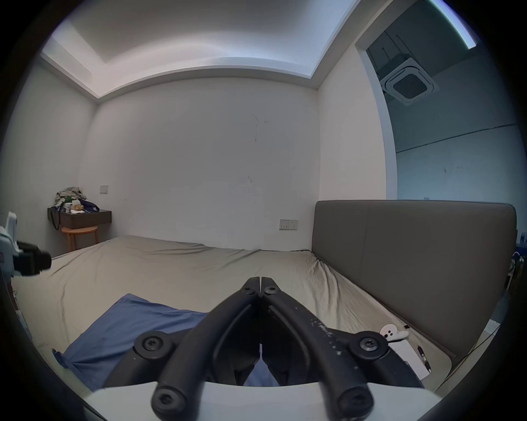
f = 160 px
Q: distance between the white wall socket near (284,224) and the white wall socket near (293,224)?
9.0 cm

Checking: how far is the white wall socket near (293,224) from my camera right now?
147.0 cm

